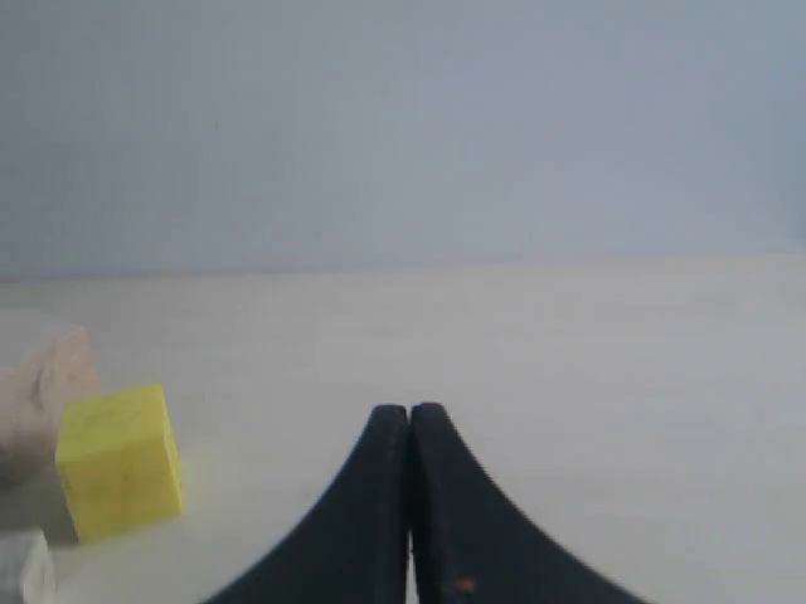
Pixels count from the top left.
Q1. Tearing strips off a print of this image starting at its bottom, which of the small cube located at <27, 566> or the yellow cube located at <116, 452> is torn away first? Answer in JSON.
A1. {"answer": "the small cube"}

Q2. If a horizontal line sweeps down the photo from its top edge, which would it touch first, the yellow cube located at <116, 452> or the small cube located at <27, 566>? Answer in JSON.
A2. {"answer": "the yellow cube"}

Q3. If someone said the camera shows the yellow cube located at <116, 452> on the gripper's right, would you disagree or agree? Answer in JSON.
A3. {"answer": "disagree"}

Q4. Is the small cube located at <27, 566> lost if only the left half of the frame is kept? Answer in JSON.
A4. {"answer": "no"}

